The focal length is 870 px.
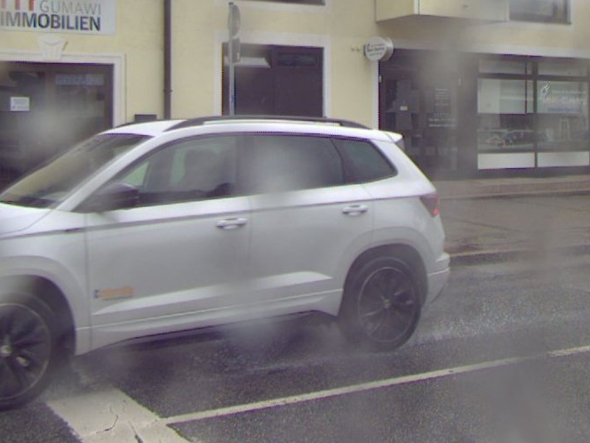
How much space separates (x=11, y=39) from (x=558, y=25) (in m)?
12.5

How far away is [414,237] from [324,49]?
11027 mm

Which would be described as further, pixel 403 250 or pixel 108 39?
pixel 108 39

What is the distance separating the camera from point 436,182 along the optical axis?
21.4ft

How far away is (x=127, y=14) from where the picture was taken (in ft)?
48.3

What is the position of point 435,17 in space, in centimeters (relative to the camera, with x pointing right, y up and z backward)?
(295, 410, -1805)

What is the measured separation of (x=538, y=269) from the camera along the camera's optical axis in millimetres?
7167

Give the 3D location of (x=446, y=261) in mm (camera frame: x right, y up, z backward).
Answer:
(1094, -272, -6438)

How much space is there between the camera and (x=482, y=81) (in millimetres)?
19434

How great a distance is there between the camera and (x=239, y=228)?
5.56m

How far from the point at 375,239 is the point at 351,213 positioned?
0.28 metres

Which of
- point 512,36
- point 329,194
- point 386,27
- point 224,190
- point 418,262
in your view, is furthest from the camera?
point 512,36

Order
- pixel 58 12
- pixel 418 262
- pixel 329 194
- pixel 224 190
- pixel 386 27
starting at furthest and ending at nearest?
1. pixel 386 27
2. pixel 58 12
3. pixel 418 262
4. pixel 329 194
5. pixel 224 190

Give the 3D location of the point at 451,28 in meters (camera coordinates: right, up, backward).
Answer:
(3.34, 3.93, -18.38)

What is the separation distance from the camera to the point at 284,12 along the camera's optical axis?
16259 mm

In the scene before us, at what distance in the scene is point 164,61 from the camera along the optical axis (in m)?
15.0

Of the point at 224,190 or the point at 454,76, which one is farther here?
the point at 454,76

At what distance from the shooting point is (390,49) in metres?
17.5

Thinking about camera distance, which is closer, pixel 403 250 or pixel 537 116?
pixel 403 250

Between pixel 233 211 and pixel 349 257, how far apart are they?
97cm

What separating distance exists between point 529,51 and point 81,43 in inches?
407

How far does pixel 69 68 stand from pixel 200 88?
2.38 meters

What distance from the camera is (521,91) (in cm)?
1998
